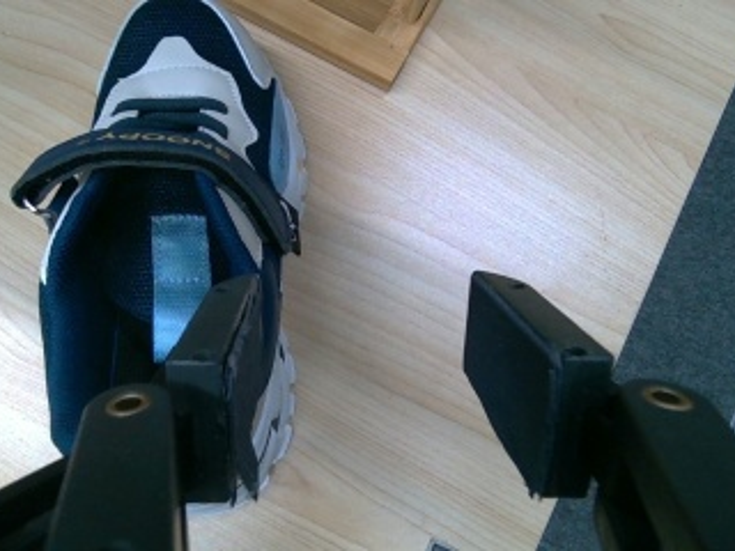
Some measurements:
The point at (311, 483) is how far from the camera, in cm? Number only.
21.9
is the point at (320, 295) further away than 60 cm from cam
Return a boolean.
false
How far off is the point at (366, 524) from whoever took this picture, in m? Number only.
0.218
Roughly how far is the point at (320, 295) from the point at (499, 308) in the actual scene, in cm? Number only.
15.2
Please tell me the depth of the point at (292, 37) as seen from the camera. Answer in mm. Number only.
257
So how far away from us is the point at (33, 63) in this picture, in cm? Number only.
24.1
